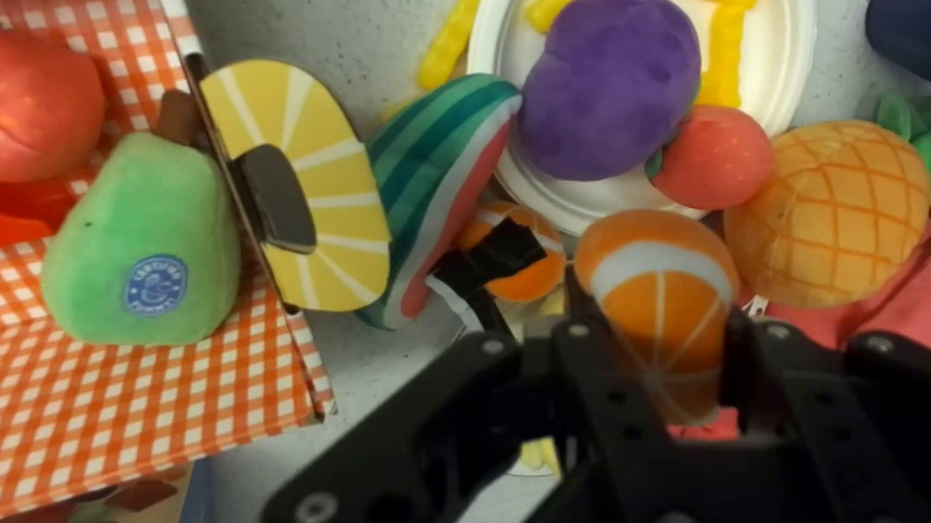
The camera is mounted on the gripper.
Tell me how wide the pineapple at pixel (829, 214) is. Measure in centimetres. about 7.2 cm
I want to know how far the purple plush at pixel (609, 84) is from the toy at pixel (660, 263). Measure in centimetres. about 10.8 cm
